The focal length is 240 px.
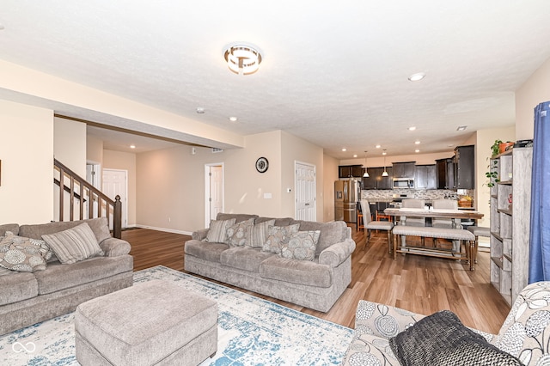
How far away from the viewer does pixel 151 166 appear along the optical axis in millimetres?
8039

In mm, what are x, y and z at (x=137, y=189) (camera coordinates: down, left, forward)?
(222, 4732, 8438)

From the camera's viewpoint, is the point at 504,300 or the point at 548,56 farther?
the point at 504,300

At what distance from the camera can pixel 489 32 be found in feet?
6.69

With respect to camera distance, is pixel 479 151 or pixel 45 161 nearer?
pixel 45 161

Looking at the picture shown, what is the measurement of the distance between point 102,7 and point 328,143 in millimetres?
5999

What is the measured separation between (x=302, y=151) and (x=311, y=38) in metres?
4.32

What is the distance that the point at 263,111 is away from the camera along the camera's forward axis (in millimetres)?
4094

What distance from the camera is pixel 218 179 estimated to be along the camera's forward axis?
7324 mm

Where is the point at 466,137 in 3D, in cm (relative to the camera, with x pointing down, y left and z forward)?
(-117, -496, 634)

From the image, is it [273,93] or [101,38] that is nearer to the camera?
[101,38]

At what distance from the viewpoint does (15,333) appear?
88.5 inches

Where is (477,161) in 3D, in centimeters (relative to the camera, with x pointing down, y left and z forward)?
(-47, -456, 550)

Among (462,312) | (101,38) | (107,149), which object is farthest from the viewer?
(107,149)

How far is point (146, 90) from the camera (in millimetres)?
3223

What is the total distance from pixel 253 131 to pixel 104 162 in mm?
5347

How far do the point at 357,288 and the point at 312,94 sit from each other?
2.71 metres

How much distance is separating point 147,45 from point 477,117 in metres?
5.39

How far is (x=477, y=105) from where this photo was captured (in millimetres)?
3871

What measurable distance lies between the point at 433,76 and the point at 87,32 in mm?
3518

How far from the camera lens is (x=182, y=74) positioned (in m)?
2.79

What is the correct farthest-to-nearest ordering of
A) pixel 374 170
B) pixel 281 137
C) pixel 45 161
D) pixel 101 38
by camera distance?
pixel 374 170 → pixel 281 137 → pixel 45 161 → pixel 101 38

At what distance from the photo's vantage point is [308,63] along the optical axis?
2.56 metres
